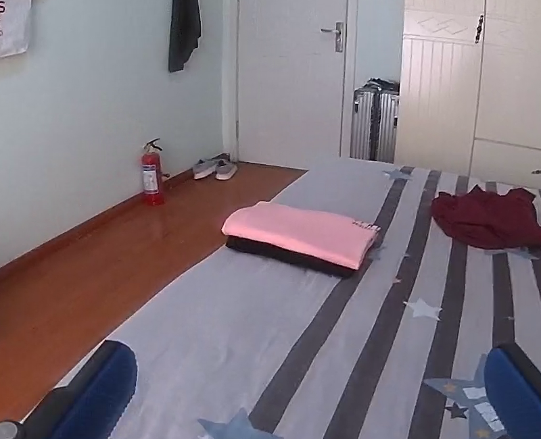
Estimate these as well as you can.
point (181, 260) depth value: 184.8 cm
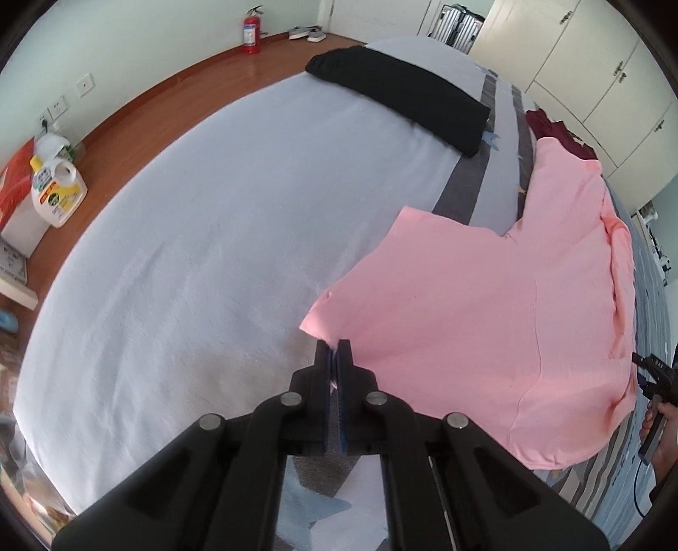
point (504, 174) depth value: 28.7 cm
